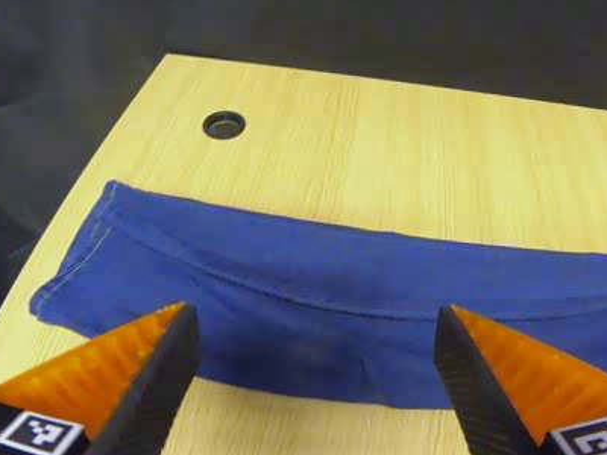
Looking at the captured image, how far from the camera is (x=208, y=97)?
0.625 metres

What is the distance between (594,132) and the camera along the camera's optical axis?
605mm

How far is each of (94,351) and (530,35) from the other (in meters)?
0.579

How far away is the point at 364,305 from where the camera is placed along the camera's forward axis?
444mm

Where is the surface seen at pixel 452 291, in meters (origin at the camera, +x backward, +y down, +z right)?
(-0.452, 0.075, 0.141)

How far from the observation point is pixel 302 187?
542 millimetres

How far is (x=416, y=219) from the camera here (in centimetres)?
51.8

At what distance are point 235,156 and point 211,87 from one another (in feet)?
0.498

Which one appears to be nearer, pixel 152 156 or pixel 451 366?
pixel 451 366

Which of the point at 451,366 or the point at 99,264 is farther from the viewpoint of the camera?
the point at 99,264

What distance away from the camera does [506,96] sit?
2.073 feet

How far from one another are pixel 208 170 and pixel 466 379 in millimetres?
465

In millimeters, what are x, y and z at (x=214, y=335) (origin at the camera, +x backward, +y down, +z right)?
(-417, 111, -77)

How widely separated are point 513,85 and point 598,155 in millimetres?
167

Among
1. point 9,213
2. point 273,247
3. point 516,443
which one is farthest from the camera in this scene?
point 9,213

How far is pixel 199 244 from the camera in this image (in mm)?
477

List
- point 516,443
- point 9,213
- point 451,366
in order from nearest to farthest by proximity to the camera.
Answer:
point 516,443 → point 451,366 → point 9,213

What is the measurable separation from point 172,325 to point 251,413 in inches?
10.57

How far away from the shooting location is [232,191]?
20.98 inches

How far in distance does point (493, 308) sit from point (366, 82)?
15.76 inches

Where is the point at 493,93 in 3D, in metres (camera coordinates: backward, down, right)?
(-0.619, -0.205, 0.269)

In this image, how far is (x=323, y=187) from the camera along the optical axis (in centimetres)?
54.3

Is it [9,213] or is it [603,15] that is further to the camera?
[9,213]
